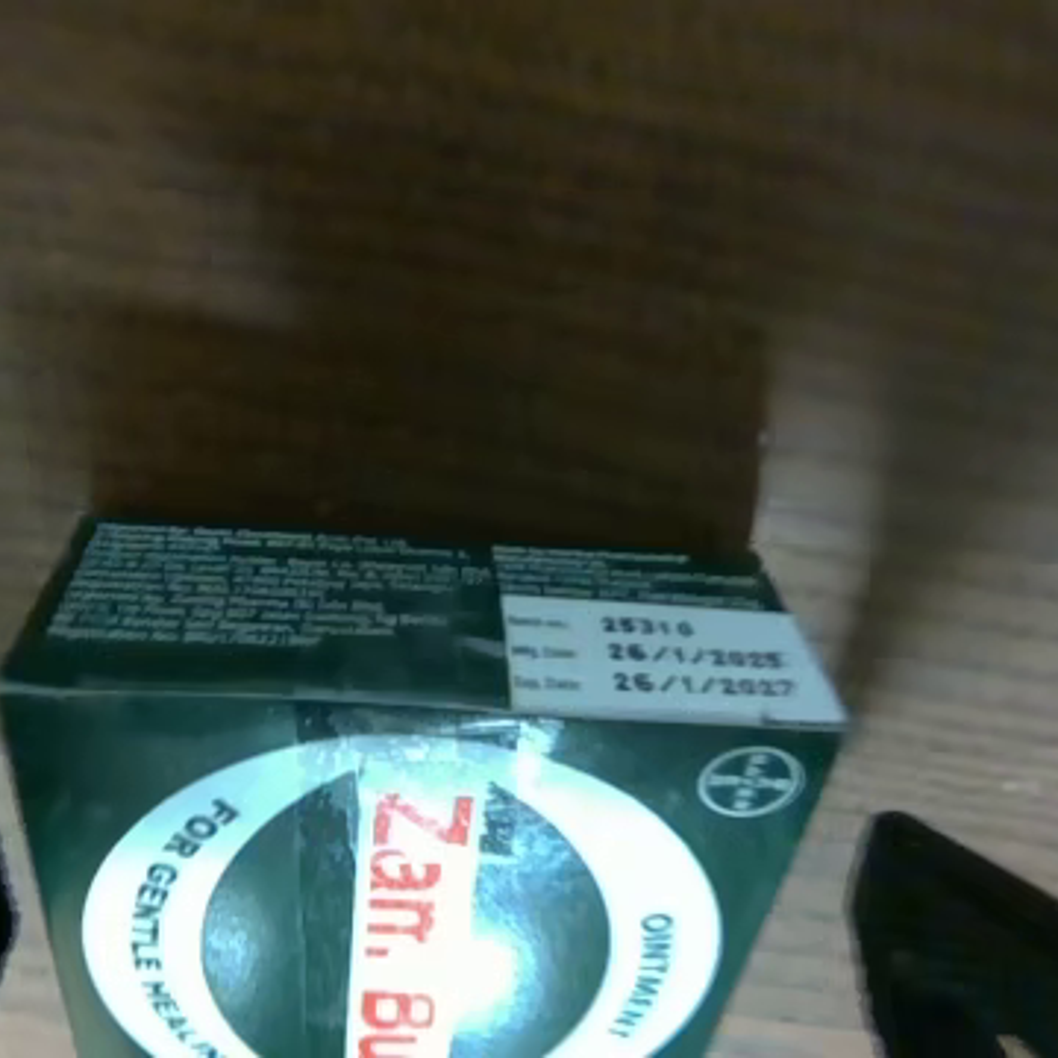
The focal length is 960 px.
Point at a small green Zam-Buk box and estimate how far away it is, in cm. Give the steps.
Position in the image: (421, 768)
Opposite edges: (19, 789), (818, 789)
Size in the image = 818 - 19 = 799 px
Actual size ≈ 6.1 cm
Distance from the camera = focal length · actual size / size in the image = 960 · 6.1 / 799 = 7.3 cm
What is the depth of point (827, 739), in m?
0.070
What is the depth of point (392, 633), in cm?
7.5
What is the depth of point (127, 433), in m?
0.085
